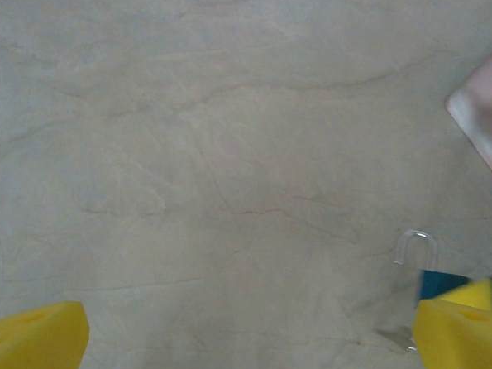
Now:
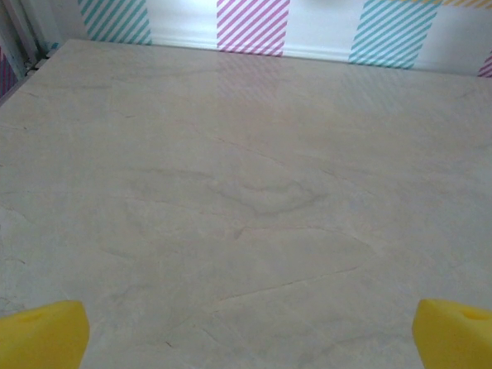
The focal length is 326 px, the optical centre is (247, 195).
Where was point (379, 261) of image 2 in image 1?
[287, 43]
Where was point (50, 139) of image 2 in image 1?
out of view
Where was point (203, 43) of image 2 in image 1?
out of view
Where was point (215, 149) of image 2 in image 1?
out of view
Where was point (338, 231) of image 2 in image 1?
[261, 21]
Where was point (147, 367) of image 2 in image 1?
[107, 85]
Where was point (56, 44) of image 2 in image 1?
out of view
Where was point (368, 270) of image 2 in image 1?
[276, 48]
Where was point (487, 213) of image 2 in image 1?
[387, 22]
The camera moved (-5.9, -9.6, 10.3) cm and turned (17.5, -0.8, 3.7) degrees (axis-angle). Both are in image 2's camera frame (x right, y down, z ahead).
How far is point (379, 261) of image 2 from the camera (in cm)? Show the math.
In image 1: (287, 43)
Lens distortion: small
Without the rotation = (287, 43) rotated by (-17.5, 0.8, -3.7) degrees = (282, 150)
Parallax in y = 150 - 261 = -111 px
Pixels from centre = 150 - 195 = -45 px
Depth = (focal length * move down - pixels from centre * move ahead) / parallax = (326 * (-9.6) - (-45) * 10.3) / (-111) = (-3129.6 - (-463.5)) / (-111) = -2666.1 / (-111) = 24.0 cm
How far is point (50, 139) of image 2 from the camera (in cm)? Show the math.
In image 1: out of view, so can't triangulate
Estimated depth ~ 29.9 cm
